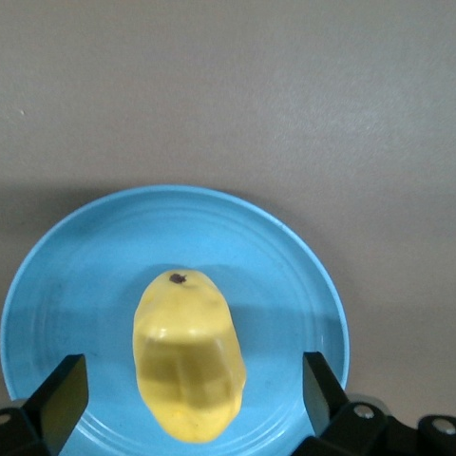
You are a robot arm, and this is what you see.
The photo shows the blue plate located at <85, 276>, relative to the potato, on the left.
Sliding the blue plate located at <85, 276> over to the potato would move it in the image in this vertical direction: down.
